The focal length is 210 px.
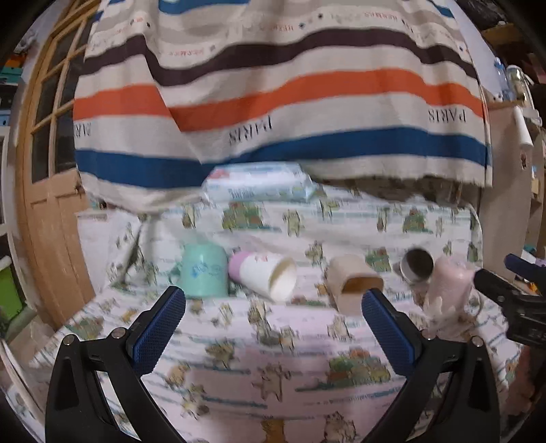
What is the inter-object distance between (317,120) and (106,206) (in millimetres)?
529

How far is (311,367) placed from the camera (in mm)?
202

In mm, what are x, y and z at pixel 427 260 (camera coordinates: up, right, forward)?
(-74, 349, 375)

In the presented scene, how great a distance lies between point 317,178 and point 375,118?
220mm

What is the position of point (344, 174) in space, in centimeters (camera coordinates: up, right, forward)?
(12.2, 16.4, 44.9)

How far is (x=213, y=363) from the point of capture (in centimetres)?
20.6

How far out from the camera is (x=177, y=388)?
0.160 m

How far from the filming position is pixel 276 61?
374mm

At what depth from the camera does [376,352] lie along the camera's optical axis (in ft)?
0.687

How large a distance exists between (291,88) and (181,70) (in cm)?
25.6

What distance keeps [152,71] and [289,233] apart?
467mm

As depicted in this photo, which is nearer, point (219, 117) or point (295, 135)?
point (219, 117)

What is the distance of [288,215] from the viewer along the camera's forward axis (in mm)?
398

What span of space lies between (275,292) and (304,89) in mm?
416

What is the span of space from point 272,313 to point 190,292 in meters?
0.141

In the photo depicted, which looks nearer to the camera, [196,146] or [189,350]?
[189,350]

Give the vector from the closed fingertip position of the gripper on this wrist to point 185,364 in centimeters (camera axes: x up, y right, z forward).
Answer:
(-13.0, -10.4, 6.7)

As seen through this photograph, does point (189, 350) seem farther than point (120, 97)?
No

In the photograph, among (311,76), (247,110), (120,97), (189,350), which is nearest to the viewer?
(189,350)

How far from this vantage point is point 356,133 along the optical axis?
394mm

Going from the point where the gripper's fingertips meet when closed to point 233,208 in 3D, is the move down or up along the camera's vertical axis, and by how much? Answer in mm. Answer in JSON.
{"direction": "up", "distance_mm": 70}

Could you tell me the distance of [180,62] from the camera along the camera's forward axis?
0.338 m

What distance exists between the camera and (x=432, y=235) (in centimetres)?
42.6

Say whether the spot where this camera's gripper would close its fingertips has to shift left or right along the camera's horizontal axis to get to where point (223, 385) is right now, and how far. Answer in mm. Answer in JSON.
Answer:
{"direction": "left", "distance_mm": 52}

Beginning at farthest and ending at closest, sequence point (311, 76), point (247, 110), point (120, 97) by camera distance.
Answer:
point (247, 110), point (311, 76), point (120, 97)

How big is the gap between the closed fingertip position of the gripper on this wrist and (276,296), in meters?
0.231

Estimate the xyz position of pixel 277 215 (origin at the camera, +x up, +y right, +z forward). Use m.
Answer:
(0.024, 0.009, 0.397)
